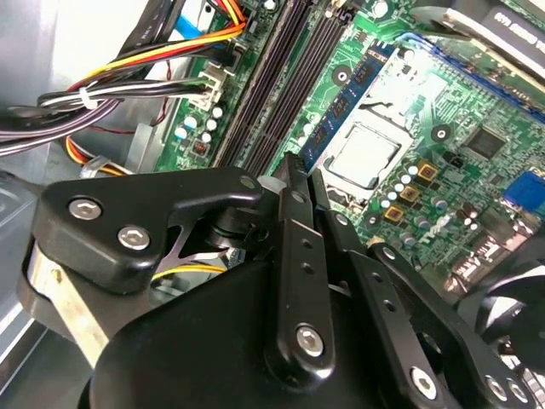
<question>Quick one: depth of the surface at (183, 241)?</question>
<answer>102 mm.</answer>
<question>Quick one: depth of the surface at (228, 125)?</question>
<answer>215 mm.</answer>
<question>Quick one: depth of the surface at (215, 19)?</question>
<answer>188 mm.</answer>
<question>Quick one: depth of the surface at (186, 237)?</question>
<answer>101 mm.</answer>
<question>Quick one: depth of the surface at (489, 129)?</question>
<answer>214 mm.</answer>
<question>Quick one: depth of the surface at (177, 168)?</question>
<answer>235 mm.</answer>
